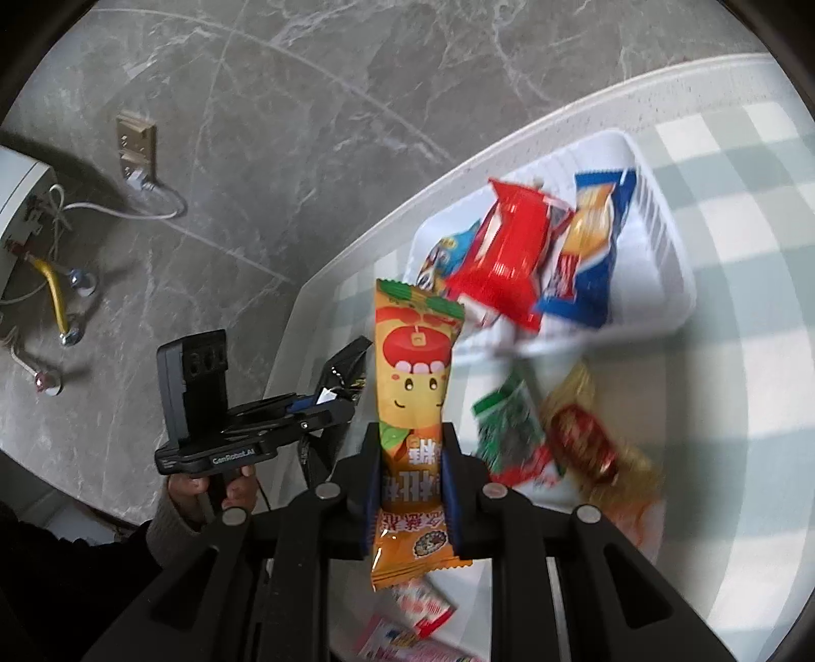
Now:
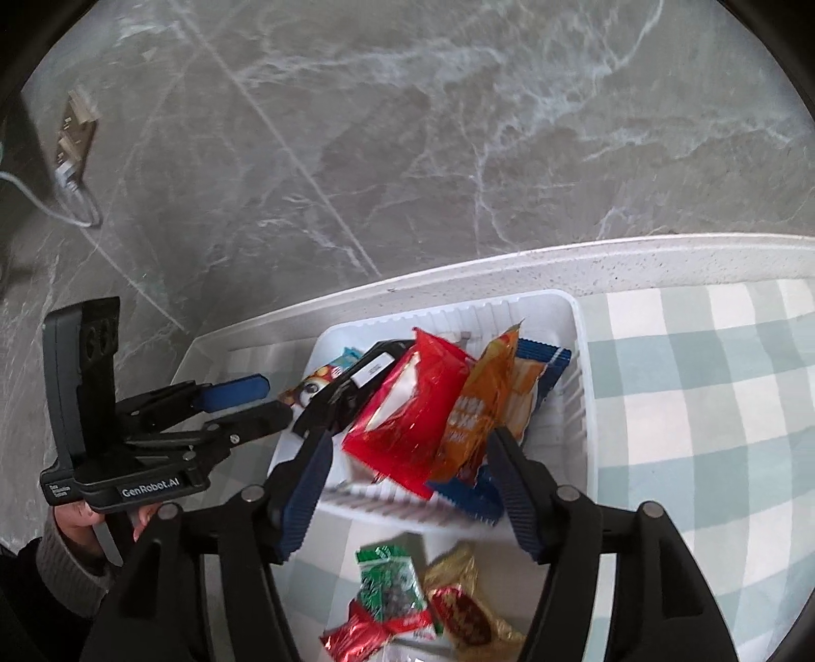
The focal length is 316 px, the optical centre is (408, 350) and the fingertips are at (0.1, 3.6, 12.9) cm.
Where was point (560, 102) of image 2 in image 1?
out of view
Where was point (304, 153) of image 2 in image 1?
[353, 77]
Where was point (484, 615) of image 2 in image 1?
[605, 433]
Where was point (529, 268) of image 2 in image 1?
[576, 115]
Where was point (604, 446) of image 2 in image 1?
[691, 248]
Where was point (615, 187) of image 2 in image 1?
[614, 29]
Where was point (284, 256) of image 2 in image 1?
[365, 170]
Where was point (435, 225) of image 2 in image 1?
[485, 100]
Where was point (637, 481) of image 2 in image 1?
[734, 276]
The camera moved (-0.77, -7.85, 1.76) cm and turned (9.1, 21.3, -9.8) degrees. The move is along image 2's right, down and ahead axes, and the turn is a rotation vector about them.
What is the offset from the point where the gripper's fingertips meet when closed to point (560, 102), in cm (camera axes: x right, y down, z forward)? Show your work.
Same point in image 1: out of view, so can't triangulate
Depth by eye ≈ 13.5 cm
Right of the camera ≈ 9.6 cm
Down from the camera ≈ -15.7 cm
From the fingertips = (right, down, depth) − fingertips = (9.6, -15.7, 13.5) − (0.1, 3.6, 12.9) = (9.5, -19.3, 0.6) cm
Between the fingers? no
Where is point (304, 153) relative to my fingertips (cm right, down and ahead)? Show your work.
Same point in image 1: (353, 77)
Lens distortion: too large to triangulate
Depth by eye ≈ 20.3 cm
Right of the camera ≈ -8.2 cm
Down from the camera ≈ -15.6 cm
From the fingertips = (right, down, depth) − fingertips = (-8.2, -15.6, 20.3) − (0.1, 3.6, 12.9) = (-8.3, -19.2, 7.4) cm
Between the fingers? no
